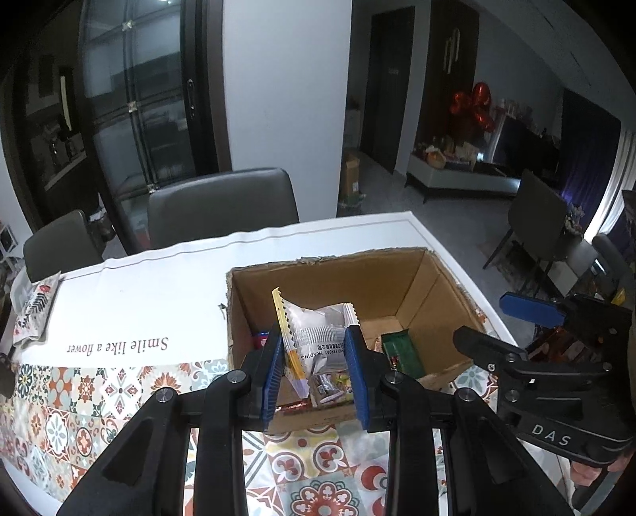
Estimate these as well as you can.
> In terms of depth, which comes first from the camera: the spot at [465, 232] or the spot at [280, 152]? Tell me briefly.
The spot at [280, 152].
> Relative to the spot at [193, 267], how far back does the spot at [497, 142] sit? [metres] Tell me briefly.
Around 1.67m deeper.
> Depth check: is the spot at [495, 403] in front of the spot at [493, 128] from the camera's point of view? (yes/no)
Yes
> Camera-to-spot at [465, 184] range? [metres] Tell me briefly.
Around 2.07m.
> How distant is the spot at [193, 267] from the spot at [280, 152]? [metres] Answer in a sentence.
The distance is about 0.92m.
